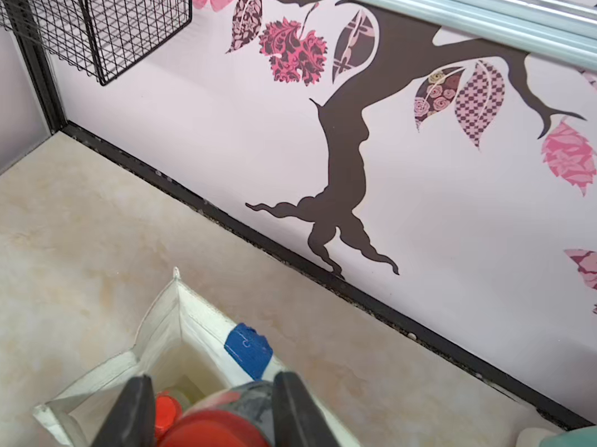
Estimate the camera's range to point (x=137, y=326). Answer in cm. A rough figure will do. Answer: Roughly 52 cm.
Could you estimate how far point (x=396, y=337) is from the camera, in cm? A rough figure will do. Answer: 61 cm from the camera.
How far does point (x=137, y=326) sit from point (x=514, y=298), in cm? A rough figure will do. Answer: About 50 cm, straight-line.
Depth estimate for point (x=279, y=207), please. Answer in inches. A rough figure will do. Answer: Approximately 25 in.
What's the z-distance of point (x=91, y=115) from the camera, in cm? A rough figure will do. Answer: Roughly 67 cm.
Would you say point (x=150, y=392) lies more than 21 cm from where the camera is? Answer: Nope
